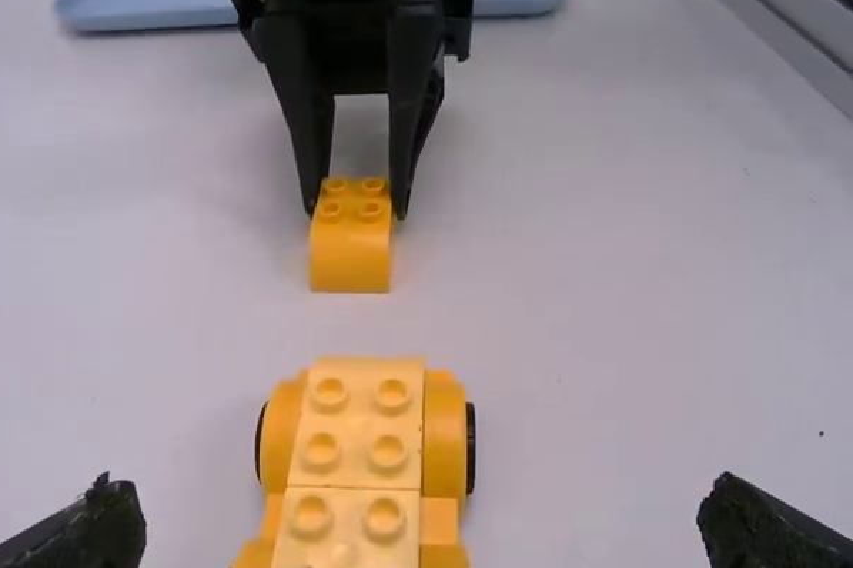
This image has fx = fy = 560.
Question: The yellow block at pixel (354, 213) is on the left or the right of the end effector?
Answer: My answer: left.

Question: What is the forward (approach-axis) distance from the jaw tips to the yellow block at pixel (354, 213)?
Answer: I'd say 5.8 inches.

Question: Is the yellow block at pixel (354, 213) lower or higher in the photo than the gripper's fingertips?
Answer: The yellow block at pixel (354, 213) is higher in the photo.

